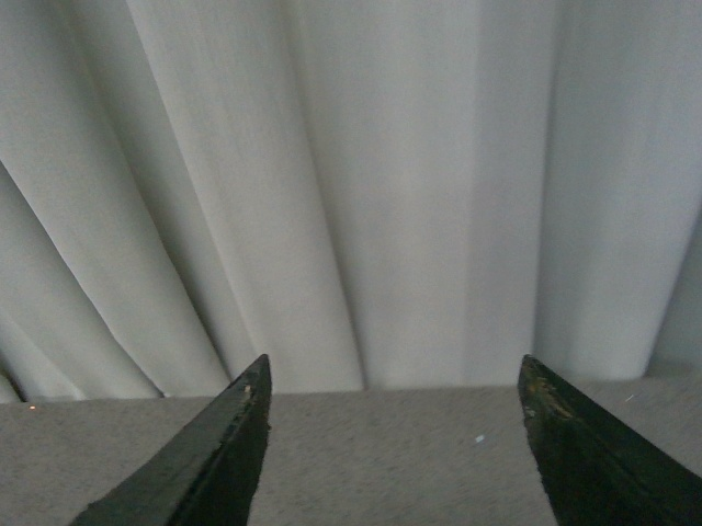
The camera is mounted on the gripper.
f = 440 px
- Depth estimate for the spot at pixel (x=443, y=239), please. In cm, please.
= 33.5
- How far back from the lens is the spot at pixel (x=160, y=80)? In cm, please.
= 25.8
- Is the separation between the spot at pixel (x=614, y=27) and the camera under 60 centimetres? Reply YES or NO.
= YES
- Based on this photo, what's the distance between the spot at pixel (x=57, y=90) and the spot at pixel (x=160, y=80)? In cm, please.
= 8.2
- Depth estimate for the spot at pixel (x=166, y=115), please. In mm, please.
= 273
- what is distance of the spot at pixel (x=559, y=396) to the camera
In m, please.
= 0.083
